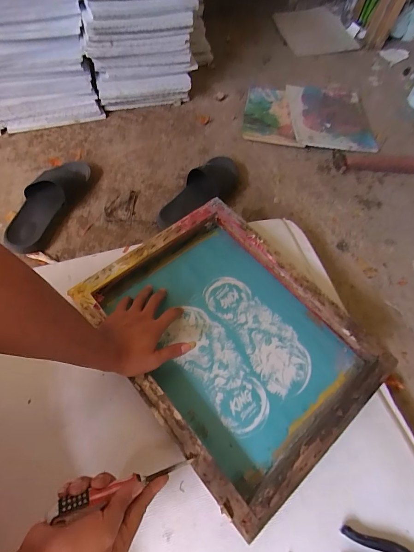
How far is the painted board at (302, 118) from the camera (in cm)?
95.2
